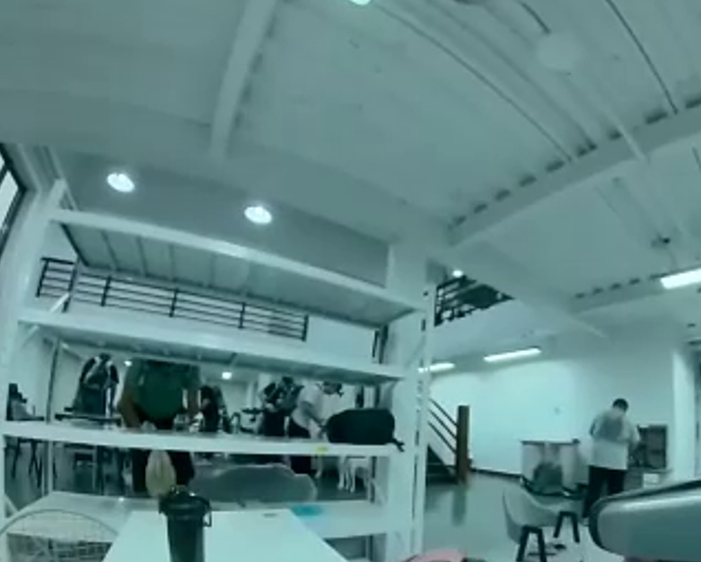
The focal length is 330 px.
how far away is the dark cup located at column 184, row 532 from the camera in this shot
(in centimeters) 54.2 cm
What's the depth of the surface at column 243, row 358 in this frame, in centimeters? 175.0 cm
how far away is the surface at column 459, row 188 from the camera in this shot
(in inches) 101.8 in
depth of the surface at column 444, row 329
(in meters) 5.578 m
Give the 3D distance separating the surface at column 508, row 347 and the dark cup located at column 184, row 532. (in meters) 5.320 m
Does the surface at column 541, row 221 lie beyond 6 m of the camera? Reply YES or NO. NO
